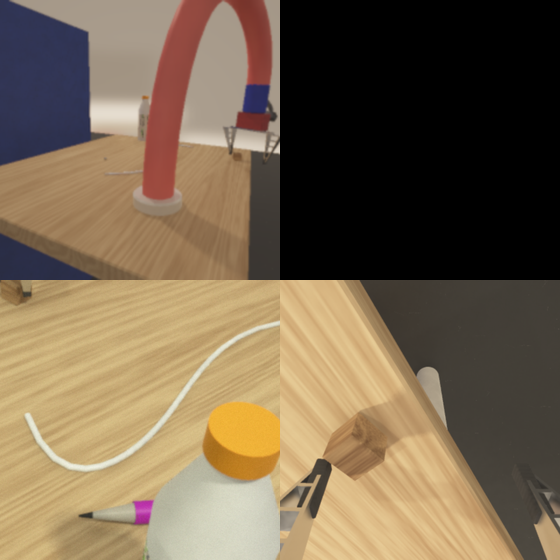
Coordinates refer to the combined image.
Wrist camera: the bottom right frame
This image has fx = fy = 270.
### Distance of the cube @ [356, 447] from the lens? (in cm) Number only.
13.3

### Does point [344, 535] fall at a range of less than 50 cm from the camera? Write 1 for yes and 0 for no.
1

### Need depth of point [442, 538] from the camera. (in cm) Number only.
21.5

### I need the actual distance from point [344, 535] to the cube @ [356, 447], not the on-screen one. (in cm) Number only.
11.4

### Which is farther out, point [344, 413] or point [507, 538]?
point [507, 538]

